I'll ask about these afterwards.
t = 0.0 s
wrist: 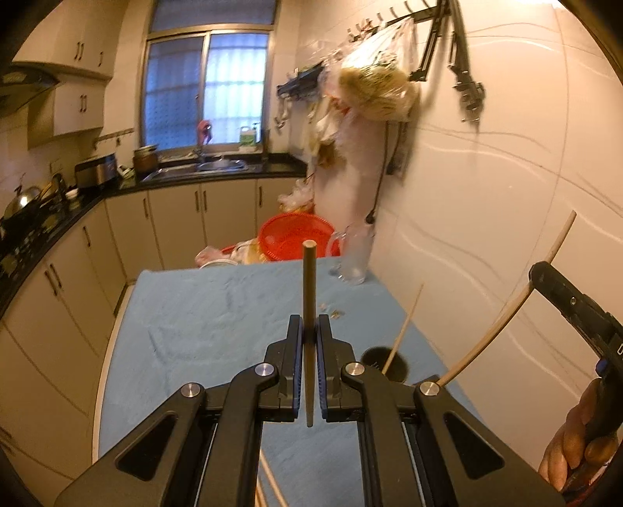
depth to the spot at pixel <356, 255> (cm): 62.5
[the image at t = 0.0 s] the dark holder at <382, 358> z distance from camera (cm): 36.2
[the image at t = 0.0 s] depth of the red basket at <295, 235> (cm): 114.7
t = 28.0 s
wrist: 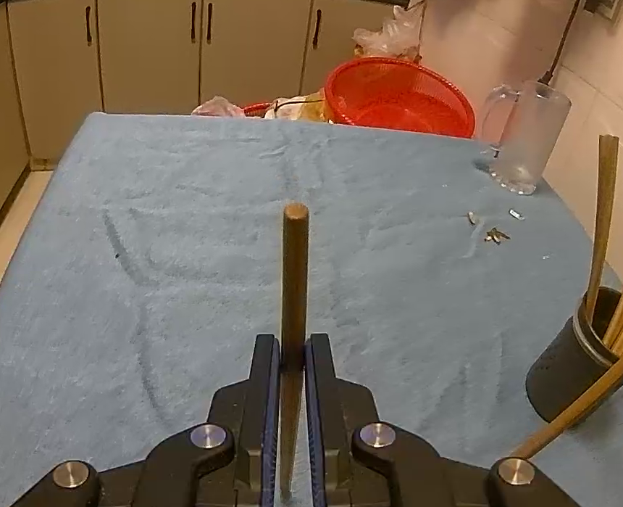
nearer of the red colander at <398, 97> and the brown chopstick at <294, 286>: brown chopstick
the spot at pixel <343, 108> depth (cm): 102.5
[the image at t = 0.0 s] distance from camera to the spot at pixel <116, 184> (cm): 125.7
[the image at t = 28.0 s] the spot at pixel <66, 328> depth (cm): 31.9
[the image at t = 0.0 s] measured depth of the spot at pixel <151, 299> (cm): 51.4
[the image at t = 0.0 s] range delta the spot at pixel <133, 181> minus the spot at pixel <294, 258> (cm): 25.9
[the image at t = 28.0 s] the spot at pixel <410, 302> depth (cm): 40.7
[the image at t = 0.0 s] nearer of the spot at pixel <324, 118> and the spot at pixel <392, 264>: spot at pixel <392, 264>
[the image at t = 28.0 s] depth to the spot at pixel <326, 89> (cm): 88.2
